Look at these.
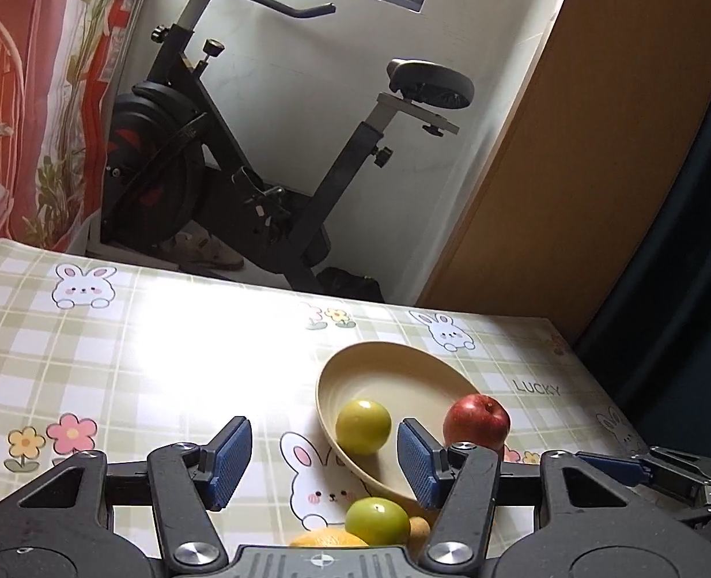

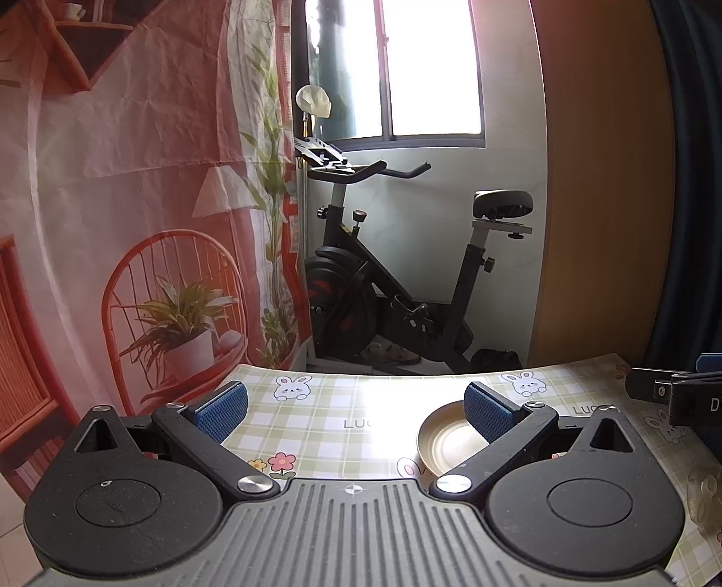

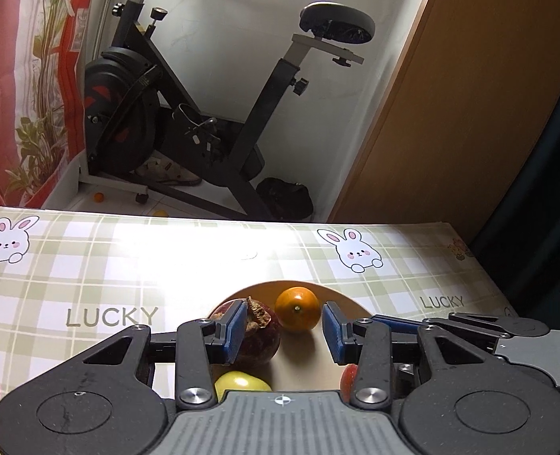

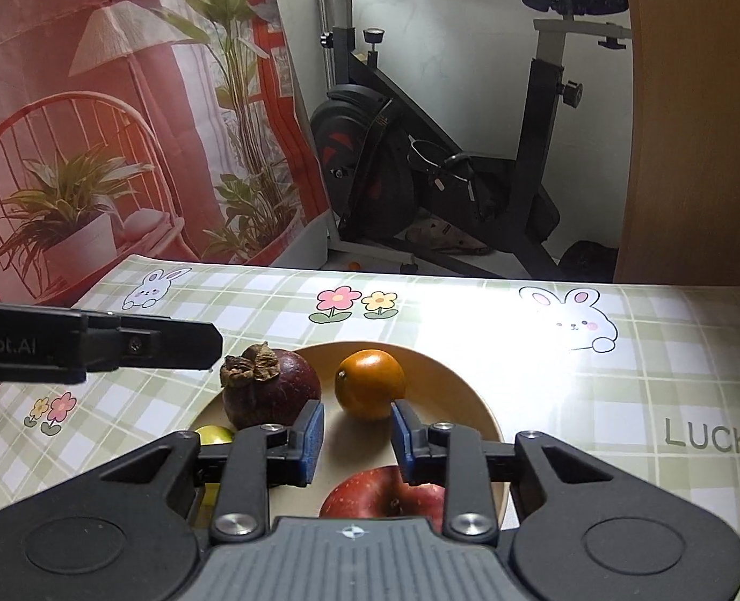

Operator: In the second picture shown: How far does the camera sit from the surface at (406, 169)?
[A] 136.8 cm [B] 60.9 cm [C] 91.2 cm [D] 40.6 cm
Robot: [A] 136.8 cm
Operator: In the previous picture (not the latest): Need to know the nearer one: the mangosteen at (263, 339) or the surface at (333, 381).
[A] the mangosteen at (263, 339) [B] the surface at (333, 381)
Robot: [A] the mangosteen at (263, 339)
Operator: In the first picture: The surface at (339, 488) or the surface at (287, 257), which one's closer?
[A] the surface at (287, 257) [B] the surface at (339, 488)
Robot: [B] the surface at (339, 488)
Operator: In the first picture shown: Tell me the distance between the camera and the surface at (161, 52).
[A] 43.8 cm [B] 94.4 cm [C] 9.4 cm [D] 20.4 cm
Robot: [B] 94.4 cm
